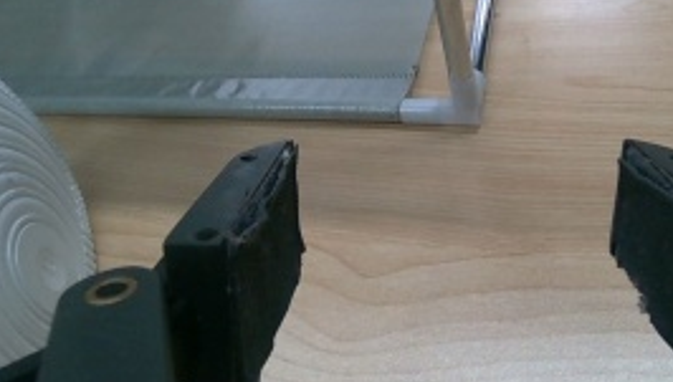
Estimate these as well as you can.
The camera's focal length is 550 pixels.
depth at pixel (626, 16) (inches) ... 10.0
depth to pixel (431, 332) (inches) ... 7.4
Euclidean pixel (363, 94)–pixel (249, 188) (inches) ... 7.3
estimated depth of pixel (363, 94) (inches) ... 10.4
camera range to pixel (249, 188) (inches) ... 3.4
camera depth of pixel (360, 34) (inches) ... 11.8
